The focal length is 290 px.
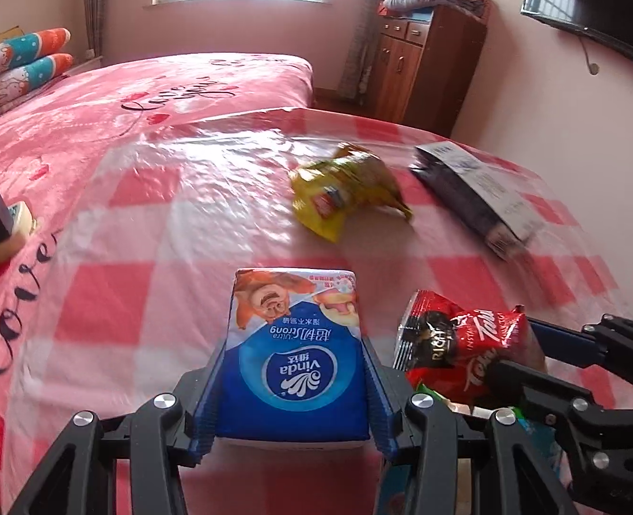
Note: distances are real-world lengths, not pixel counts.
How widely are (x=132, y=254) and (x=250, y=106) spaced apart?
0.510 meters

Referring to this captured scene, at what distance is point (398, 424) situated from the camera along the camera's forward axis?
7.1 cm

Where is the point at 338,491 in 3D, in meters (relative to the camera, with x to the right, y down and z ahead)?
(0.011, 0.093, 0.089)

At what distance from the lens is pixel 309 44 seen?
191.6 centimetres

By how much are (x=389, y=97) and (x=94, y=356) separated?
1850mm

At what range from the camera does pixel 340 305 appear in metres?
0.115

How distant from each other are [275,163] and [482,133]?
1.329m

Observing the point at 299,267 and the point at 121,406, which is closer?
the point at 121,406

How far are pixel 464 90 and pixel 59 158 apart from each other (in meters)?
1.679

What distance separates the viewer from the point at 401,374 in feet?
0.306

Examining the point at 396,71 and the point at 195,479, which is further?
the point at 396,71

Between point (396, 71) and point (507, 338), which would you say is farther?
point (396, 71)

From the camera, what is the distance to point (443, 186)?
0.763 feet

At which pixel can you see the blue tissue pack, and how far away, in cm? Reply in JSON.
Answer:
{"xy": [293, 350], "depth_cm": 10.0}

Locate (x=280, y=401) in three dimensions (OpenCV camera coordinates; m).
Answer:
(-0.011, 0.048, 0.088)

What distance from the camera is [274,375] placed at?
0.093 metres

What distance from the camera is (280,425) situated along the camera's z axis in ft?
0.273

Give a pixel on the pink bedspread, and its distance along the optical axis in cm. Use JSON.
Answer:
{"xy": [108, 119], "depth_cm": 49.6}

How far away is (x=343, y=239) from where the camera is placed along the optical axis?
0.187m
